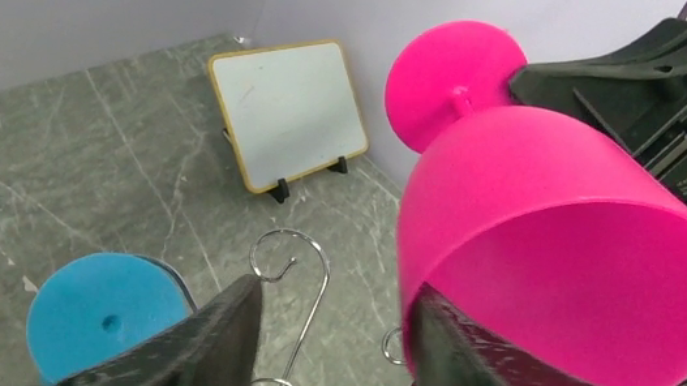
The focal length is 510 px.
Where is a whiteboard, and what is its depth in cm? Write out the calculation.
Location: (288, 102)
Edges: (271, 48), (311, 173)
Size in pixels = √((311 − 271)² + (173 − 48)²) = 131 px
Actual size ≈ 20.8 cm
Depth = focal length × actual size ÷ size in pixels = 510 × 20.8 ÷ 131 = 81.0 cm
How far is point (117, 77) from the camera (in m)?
0.829
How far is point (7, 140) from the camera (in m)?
0.675
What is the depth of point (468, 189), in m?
0.137
